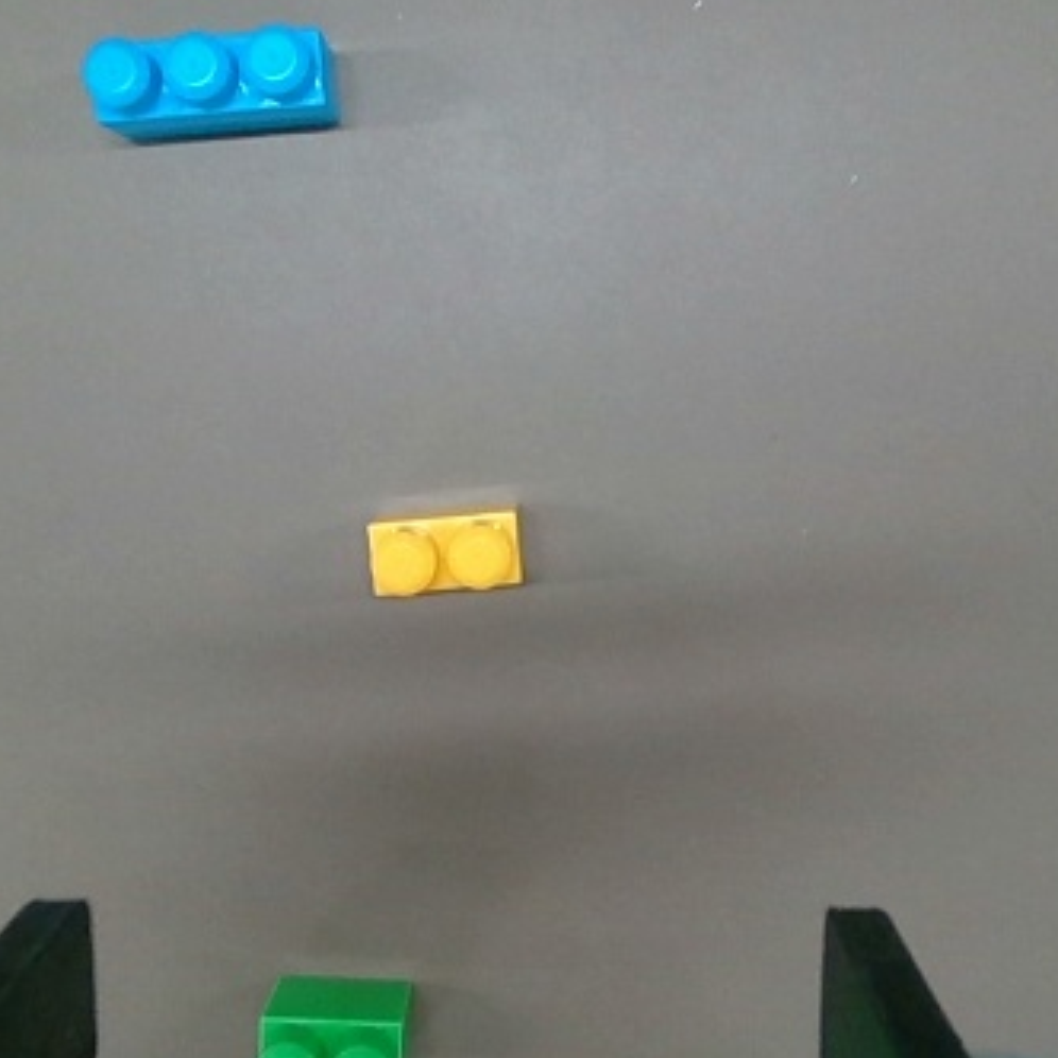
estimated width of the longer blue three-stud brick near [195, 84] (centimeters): 4.2
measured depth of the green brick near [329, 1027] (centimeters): 53.7
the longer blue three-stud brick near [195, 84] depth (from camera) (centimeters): 48.8
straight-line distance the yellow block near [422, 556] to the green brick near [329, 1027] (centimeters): 21.4
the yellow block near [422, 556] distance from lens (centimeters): 51.0
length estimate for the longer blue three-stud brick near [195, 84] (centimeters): 9.5
